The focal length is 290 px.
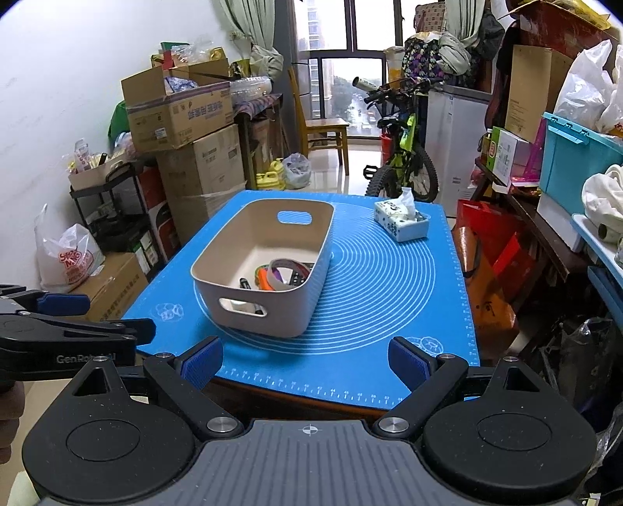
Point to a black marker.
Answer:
(245, 283)

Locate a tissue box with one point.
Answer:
[401, 222]

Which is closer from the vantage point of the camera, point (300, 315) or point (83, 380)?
point (83, 380)

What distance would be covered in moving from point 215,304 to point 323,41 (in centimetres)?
332.4

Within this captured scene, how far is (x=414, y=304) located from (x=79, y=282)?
127.6cm

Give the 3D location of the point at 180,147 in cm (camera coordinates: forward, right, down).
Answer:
(108.0, -55.6, -54.4)

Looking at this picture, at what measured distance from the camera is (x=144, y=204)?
47.28 inches

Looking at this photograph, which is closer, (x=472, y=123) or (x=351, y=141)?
(x=472, y=123)

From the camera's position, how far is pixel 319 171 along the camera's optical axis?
244.6 cm

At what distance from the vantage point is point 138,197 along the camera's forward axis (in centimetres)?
116.4

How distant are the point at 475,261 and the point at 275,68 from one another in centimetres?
182.3

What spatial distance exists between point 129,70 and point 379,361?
2.007 m

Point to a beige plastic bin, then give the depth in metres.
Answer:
[218,288], 0.412 metres

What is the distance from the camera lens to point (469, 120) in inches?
49.55

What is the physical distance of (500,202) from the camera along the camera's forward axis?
1203mm

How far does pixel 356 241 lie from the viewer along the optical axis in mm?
692

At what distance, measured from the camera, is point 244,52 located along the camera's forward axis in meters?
1.674

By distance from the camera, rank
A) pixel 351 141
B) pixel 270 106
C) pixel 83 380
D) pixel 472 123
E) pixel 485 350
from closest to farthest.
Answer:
pixel 83 380 < pixel 485 350 < pixel 472 123 < pixel 270 106 < pixel 351 141

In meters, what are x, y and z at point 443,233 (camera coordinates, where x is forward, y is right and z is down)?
(0.705, 0.350, -0.106)

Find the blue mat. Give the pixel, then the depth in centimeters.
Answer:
(382, 280), 57.5 centimeters

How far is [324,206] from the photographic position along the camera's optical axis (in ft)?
1.988
